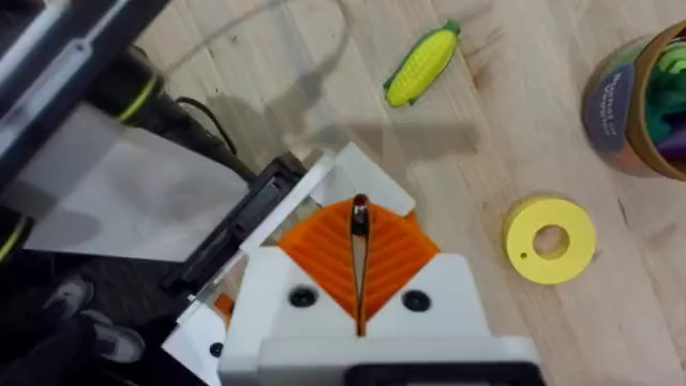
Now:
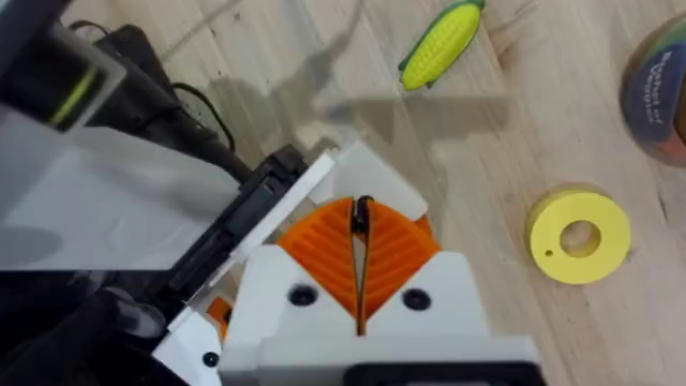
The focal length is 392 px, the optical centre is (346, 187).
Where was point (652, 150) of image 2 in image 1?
[611, 161]
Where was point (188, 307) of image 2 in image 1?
[196, 301]
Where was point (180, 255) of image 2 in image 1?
[194, 248]
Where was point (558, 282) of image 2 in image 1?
[532, 282]
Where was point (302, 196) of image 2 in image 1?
[304, 195]
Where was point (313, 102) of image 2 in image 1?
[305, 117]
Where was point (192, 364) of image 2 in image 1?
[199, 354]
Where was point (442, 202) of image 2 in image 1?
[425, 209]
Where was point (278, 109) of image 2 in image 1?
[272, 124]
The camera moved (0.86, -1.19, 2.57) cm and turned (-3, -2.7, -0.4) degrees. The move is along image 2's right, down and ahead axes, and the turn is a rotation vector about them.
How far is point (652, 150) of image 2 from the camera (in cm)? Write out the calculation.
Match in image 1: (611, 161)
Lens distortion: small
Corrected for the turn = (611, 161) rotated by (3, 2.7, 0.4) degrees = (640, 141)
Shift in x = 640 - 652 = -12 px
Pixels from centre = 640 - 346 = 294 px
Depth = (focal length * move right - pixels from centre * move ahead) / shift = (392 * 0.86 - 294 * 2.57) / (-12) = (337.12 - 755.58) / (-12) = -418.46 / (-12) = 34.9 cm
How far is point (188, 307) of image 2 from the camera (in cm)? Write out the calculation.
Match in image 1: (196, 301)
Lens distortion: small
Corrected for the turn = (196, 301) rotated by (3, 2.7, 0.4) degrees = (218, 276)
Shift in y = 276 - 307 = -31 px
Pixels from centre = 276 - 187 = 89 px
Depth = (focal length * move down - pixels from centre * move ahead) / shift = (392 * (-1.19) - 89 * 2.57) / (-31) = (-466.48 - 228.73) / (-31) = -695.21 / (-31) = 22.4 cm
